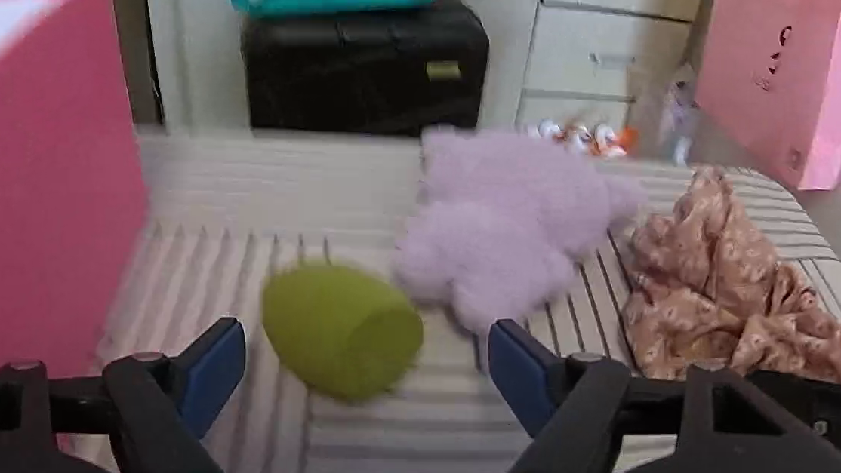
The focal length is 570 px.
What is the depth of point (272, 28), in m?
0.759
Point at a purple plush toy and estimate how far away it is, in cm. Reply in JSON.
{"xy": [511, 207], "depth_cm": 19.8}
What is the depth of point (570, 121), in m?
1.118
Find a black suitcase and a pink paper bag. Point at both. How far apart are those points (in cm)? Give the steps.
Black suitcase: at (402, 72), depth ~ 78.7 cm
Pink paper bag: at (784, 51), depth ~ 60.9 cm
Difference across the image ~ 53.6 cm
Depth difference = 78.7 - 60.9 = 17.8 cm
Distance = sqrt(difference across the image**2 + depth difference**2) = sqrt(53.6**2 + 17.8**2) = 56.5 cm
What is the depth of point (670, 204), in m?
0.261
